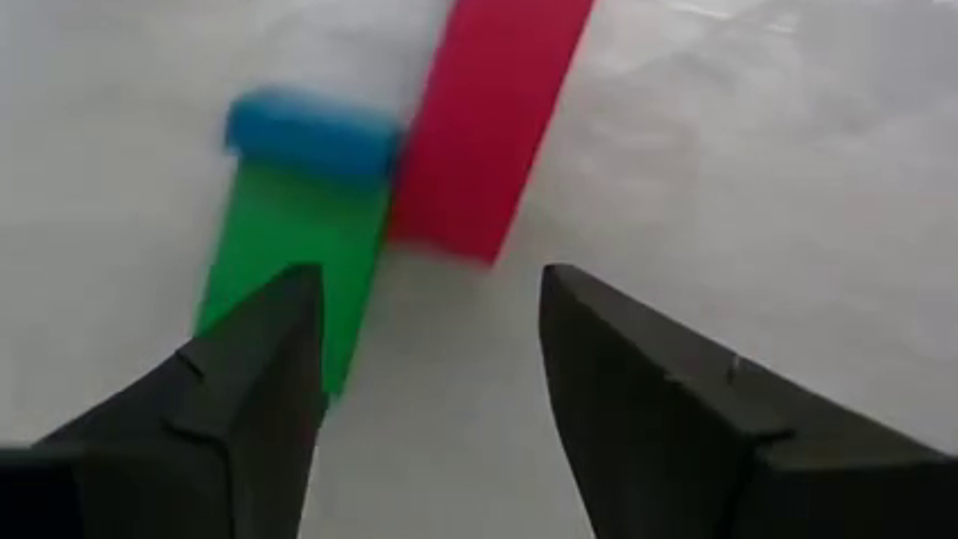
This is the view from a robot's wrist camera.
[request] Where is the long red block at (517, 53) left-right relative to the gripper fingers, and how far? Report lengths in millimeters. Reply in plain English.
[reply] Lining my fingers up with the long red block at (517, 53) takes a sideways move of 16 millimetres right.
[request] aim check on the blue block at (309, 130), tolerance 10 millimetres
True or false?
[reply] False.
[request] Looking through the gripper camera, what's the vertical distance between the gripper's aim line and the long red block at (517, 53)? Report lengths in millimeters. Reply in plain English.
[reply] Looking through the wrist camera, the vertical separation between the gripper's forward line and the long red block at (517, 53) is 27 millimetres up.
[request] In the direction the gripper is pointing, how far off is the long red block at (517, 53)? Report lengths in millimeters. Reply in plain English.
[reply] The axial distance from the jaws to the long red block at (517, 53) is 39 millimetres.
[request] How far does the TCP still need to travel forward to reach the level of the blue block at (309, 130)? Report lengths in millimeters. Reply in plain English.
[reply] In the gripper's forward direction, the gap from the tips to the blue block at (309, 130) measures 30 millimetres.
